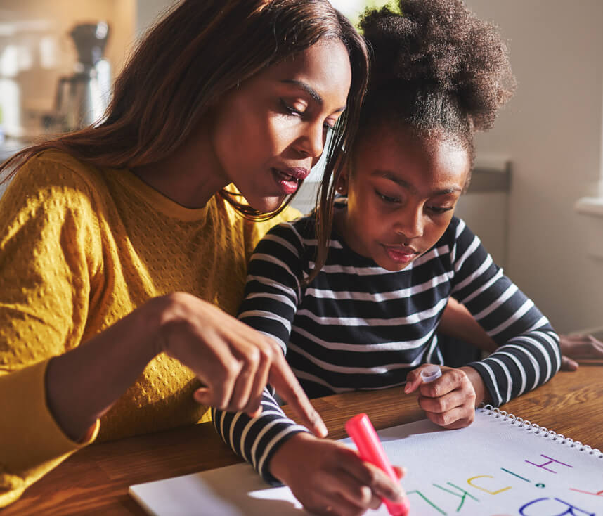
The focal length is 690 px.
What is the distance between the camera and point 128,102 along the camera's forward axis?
88cm

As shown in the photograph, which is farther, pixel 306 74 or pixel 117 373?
pixel 306 74

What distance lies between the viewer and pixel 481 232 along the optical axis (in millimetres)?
1812

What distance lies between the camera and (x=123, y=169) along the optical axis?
87 centimetres

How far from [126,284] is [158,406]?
0.50 ft

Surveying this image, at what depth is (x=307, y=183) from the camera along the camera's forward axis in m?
1.49

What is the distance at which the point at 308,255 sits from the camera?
990mm

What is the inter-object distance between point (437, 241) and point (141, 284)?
427mm

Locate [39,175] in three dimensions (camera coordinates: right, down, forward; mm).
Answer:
(-285, -90, 754)

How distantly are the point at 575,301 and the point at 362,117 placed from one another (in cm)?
98

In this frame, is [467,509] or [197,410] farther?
[197,410]

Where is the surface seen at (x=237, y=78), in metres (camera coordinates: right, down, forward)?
(-0.07, -0.20, 0.78)

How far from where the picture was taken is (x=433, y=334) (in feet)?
3.64

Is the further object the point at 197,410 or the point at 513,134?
the point at 513,134

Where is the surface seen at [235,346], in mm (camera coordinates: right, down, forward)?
(-52, 71, 553)

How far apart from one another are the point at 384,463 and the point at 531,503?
0.15m

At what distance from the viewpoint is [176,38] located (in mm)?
813

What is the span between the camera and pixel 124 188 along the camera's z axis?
86 cm

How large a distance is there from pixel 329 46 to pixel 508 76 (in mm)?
361

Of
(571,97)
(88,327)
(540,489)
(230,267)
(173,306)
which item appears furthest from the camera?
(571,97)

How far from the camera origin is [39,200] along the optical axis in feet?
2.38

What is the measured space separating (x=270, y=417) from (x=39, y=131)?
135 inches

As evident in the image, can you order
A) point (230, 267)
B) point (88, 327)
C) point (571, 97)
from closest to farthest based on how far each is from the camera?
1. point (88, 327)
2. point (230, 267)
3. point (571, 97)
